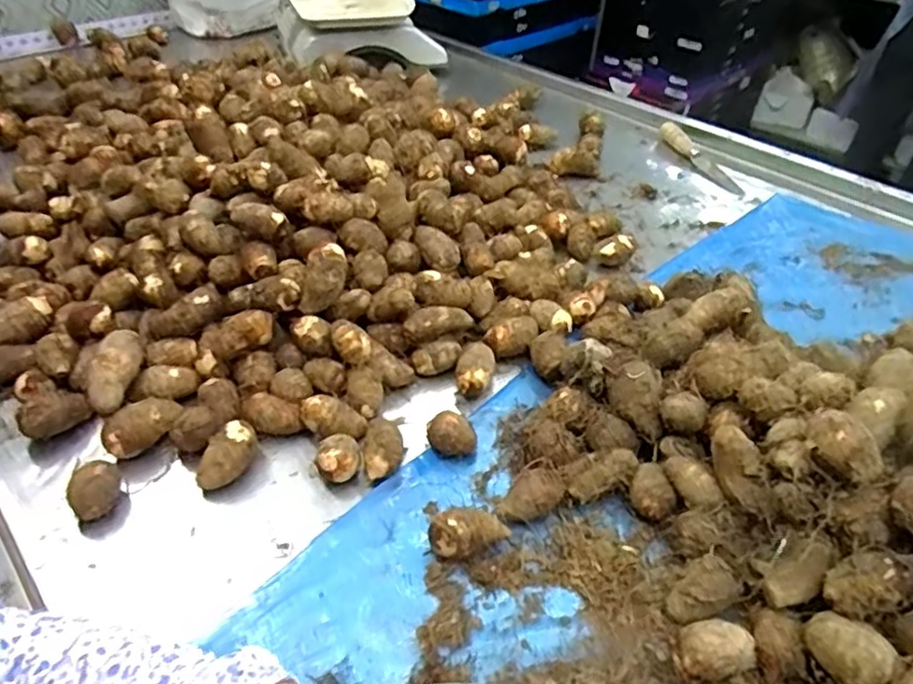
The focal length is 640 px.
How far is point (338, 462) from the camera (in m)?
0.512
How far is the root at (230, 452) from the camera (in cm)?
53.2
